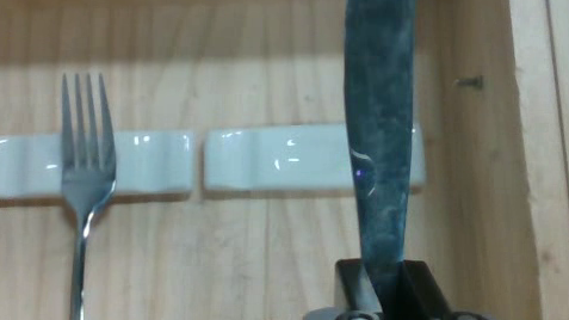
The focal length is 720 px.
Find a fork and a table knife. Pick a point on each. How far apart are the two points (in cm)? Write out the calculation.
Fork: pixel (86, 196), depth ≈ 36.8 cm
Table knife: pixel (381, 99), depth ≈ 17.1 cm
Offset in the image plane ≈ 12.2 cm
Depth offset = 36.8 - 17.1 = 19.7 cm
Total distance = √(offset in the image plane² + depth offset²) = √(12.2² + 19.7²) = 23.2 cm
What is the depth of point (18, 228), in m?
0.38
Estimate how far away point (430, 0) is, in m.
0.40
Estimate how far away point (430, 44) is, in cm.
39.1
